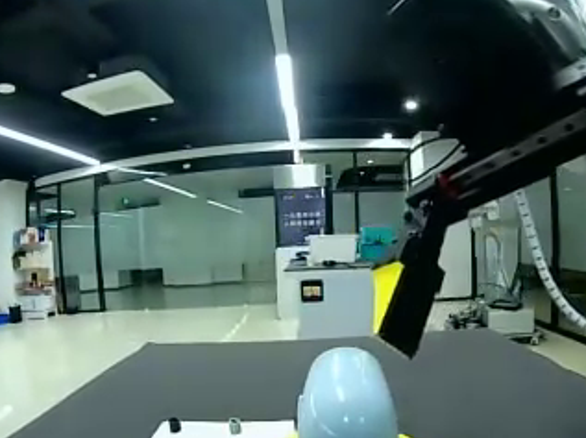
How much more depth does pixel <87, 339> have than pixel <494, 300>?
Answer:
59cm
What depth does the camera see pixel <61, 95> at?
Answer:
374cm
Who's closer to the camera, pixel <551, 344> or pixel <326, 60>?
Answer:
pixel <551, 344>
